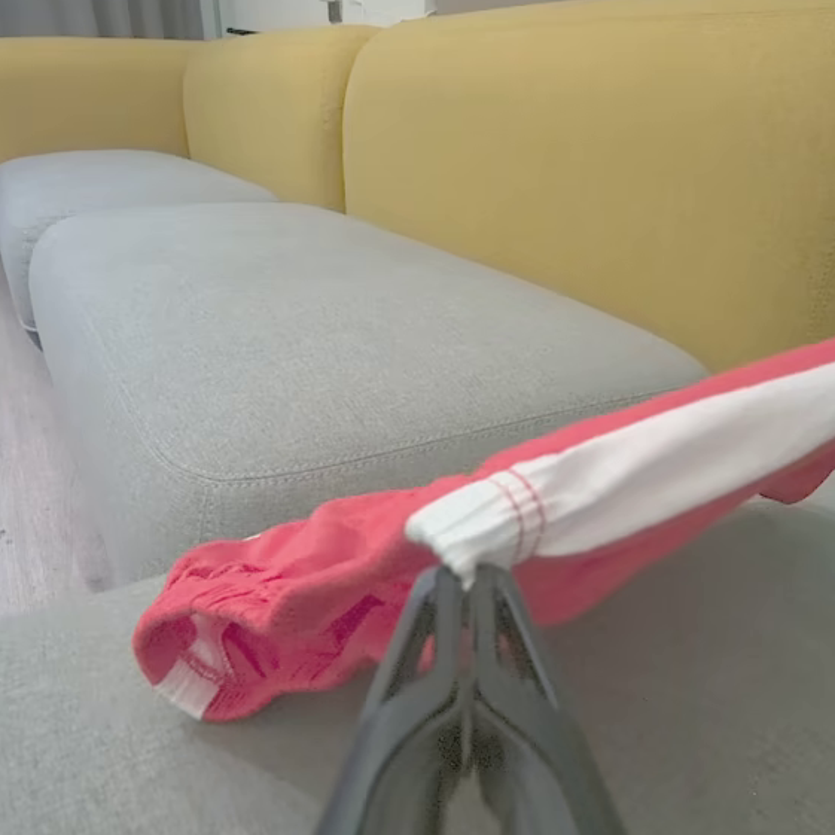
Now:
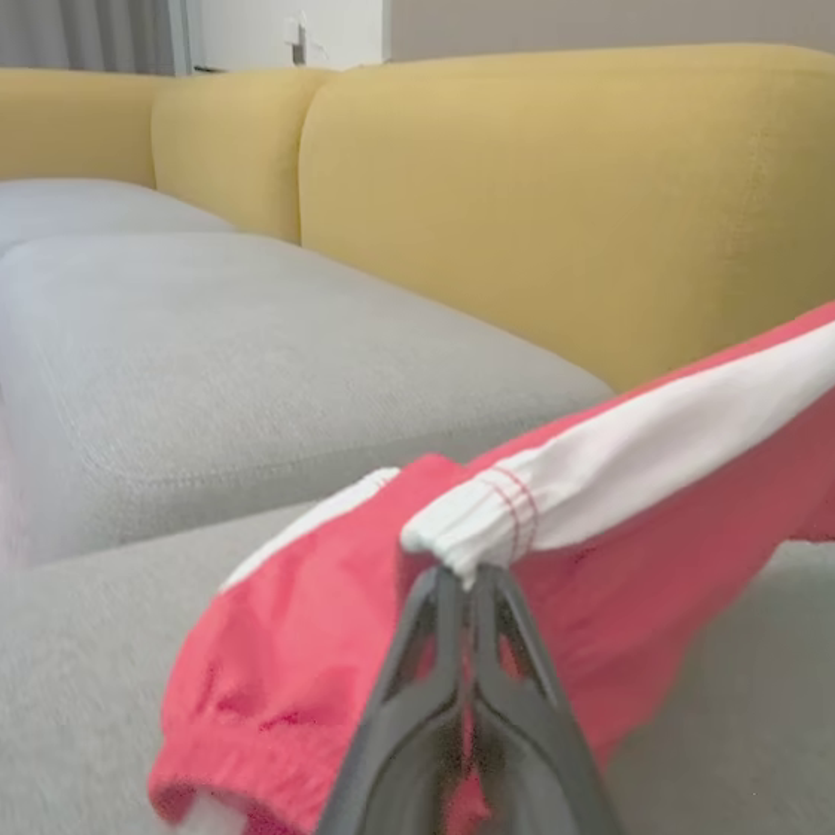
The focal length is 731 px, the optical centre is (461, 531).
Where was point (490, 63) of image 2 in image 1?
[556, 11]
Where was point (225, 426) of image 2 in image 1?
[304, 416]
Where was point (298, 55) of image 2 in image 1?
[334, 12]
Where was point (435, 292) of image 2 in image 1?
[496, 261]
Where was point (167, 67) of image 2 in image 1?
[196, 31]
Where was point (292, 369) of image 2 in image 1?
[367, 352]
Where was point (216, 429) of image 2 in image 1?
[295, 420]
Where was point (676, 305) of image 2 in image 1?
[776, 273]
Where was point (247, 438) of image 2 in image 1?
[329, 429]
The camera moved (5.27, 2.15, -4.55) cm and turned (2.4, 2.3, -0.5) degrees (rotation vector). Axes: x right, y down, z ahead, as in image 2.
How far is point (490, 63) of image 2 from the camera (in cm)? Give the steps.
Same point in image 1: (556, 11)
Lens distortion: too large to triangulate
Depth ≈ 104.2 cm
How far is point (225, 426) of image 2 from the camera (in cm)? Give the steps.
Same point in image 1: (304, 416)
Lens distortion: small
Without the rotation = (304, 416) rotated by (-2.4, -2.3, 0.5) degrees = (275, 445)
Parallax in x = 275 - 225 = 50 px
Pixels from centre = 275 - 461 = -186 px
Depth = (focal length · move right - pixels from centre · move ahead) / parallax = (731 · 5.27 - (-186) · (-4.55)) / 50 = (3852.37 - 846.3) / 50 = 3006.07 / 50 = 60.1 cm
